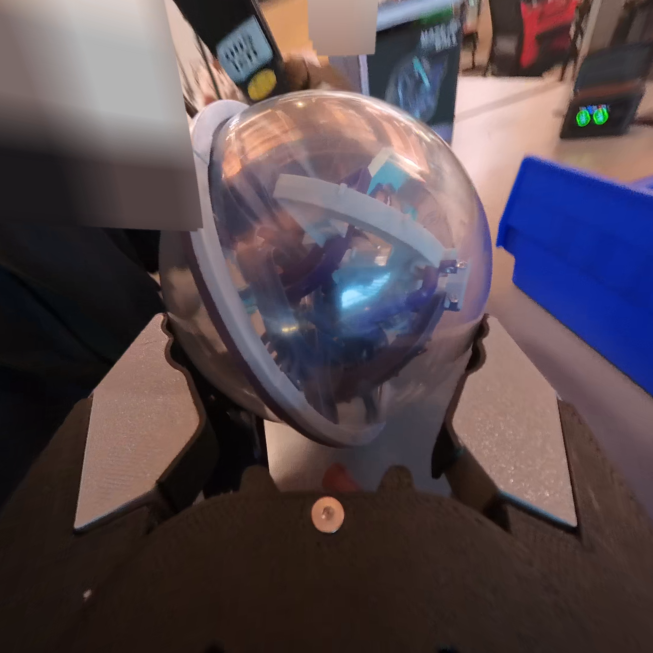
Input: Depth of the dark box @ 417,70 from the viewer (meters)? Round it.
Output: 0.44 m
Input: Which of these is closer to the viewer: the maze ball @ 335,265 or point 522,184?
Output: The maze ball @ 335,265
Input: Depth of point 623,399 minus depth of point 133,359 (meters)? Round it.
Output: 0.07 m
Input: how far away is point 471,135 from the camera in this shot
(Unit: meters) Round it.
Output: 0.51 m
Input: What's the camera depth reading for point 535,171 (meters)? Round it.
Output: 0.17 m
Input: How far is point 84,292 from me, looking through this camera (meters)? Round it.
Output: 0.25 m
